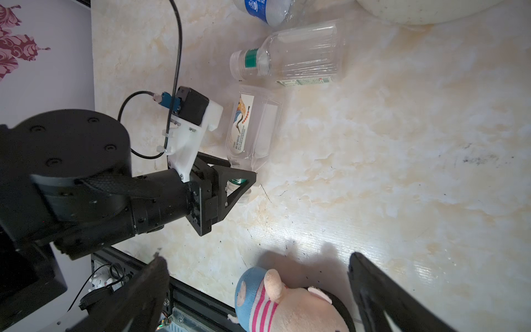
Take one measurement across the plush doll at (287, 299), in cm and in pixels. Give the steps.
True span ≈ 14.6 cm
Edge pixels: (234, 299), (338, 299)
Apparent span = 338 − 234 = 104 px
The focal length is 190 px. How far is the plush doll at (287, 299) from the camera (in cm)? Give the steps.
Depth = focal length × true span / apparent span = 190 × 14.6 / 104 = 26.7 cm
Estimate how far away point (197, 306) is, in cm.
40.7
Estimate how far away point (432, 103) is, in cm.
21.7
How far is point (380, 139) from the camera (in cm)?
24.2
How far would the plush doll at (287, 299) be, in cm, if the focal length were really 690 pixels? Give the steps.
Depth = focal length × true span / apparent span = 690 × 14.6 / 104 = 96.9 cm
